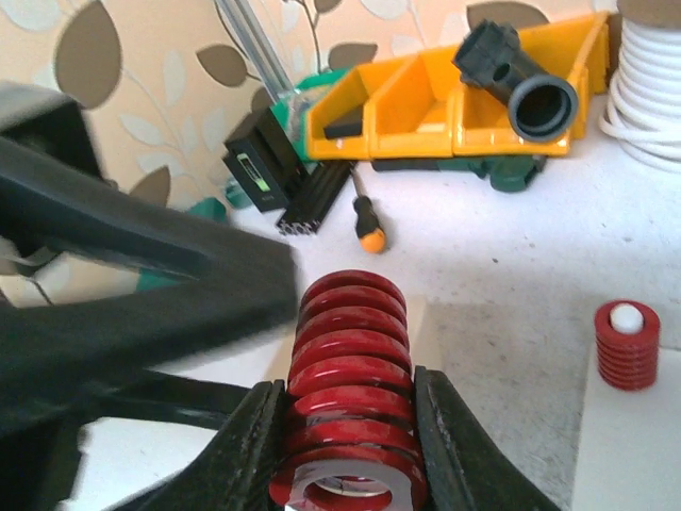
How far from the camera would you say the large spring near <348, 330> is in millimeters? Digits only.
94
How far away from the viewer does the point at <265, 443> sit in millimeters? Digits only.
70
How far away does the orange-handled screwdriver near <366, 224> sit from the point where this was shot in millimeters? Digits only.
448
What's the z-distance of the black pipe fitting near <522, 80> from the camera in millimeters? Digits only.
383
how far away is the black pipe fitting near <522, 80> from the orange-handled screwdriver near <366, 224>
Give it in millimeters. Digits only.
203
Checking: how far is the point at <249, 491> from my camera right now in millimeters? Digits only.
62
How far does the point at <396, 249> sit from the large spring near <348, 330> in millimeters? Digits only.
349
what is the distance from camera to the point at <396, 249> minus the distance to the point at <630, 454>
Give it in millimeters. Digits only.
207
